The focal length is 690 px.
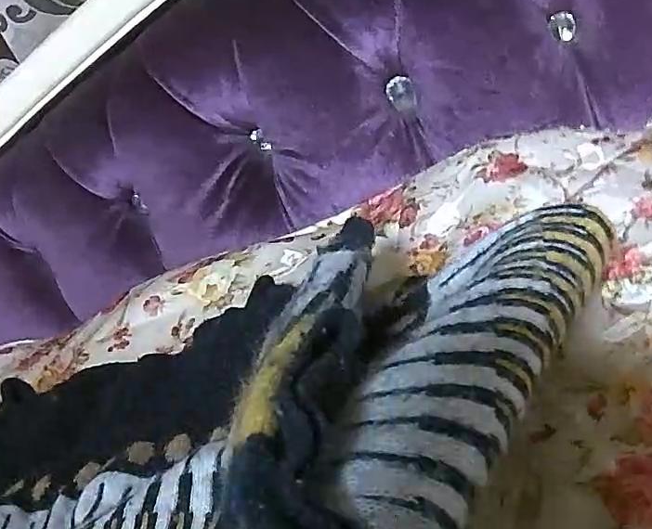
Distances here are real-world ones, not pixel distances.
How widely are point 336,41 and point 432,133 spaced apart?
6.7 centimetres

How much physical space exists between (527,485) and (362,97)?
0.760 ft

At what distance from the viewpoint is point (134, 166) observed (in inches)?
15.62

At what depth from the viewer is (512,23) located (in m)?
0.32

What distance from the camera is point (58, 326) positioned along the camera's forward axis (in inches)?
18.58

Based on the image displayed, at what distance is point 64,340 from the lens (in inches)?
16.62

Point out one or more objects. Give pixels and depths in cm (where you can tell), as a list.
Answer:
- striped sleeve (467, 371): 12.9 cm
- sweater (281, 445)

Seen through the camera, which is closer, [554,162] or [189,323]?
[554,162]

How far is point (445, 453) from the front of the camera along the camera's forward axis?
4.40 inches

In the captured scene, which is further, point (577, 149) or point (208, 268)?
point (208, 268)

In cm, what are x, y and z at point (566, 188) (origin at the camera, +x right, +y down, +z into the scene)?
(10.2, -3.4, 28.4)

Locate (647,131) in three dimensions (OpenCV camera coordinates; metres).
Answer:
(0.153, -0.068, 0.304)

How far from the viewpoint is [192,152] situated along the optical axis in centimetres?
38.3

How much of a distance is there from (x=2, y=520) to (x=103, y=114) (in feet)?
0.80

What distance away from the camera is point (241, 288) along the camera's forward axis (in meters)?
0.35

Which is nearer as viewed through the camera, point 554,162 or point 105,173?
point 554,162

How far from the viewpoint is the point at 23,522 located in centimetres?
22.7

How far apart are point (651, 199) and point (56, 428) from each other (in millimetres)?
267
